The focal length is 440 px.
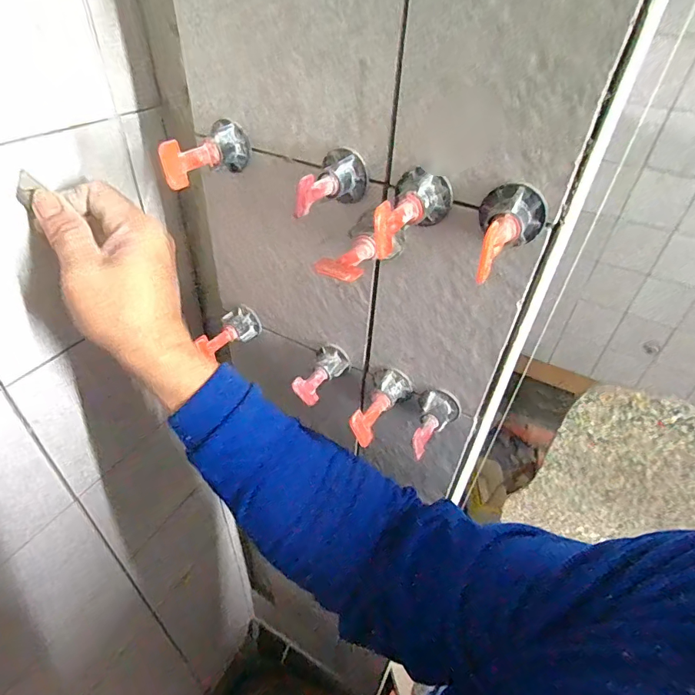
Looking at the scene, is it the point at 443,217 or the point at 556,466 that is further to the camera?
the point at 556,466

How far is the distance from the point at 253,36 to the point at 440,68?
11.1 centimetres

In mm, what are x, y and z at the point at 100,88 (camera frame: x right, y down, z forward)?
(-169, -177, 300)

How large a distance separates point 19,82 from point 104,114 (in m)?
0.052

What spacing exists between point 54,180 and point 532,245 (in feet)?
1.000

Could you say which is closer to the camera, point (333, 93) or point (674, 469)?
point (333, 93)

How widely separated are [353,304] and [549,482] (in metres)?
1.154

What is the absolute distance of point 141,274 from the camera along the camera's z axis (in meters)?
0.279

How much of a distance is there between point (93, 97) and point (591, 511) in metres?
1.449

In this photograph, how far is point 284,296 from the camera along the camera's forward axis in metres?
0.352

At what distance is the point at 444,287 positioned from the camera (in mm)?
272

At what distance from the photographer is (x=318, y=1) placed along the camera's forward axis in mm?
217

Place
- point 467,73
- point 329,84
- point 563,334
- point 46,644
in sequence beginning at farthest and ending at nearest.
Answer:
1. point 563,334
2. point 46,644
3. point 329,84
4. point 467,73

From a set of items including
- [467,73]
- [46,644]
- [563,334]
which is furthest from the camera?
[563,334]

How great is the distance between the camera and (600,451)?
117.7cm

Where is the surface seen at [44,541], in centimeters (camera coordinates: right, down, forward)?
(-27.3, 17.5, 39.7)

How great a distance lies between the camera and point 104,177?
1.060 ft

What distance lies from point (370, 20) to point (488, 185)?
97 mm

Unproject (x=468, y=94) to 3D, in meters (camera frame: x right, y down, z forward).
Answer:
(0.057, -0.118, 0.206)

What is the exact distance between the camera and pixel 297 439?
1.072 feet

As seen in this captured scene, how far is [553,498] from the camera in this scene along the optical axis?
1.262 m

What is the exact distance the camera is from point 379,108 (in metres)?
0.232

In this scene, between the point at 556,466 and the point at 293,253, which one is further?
the point at 556,466
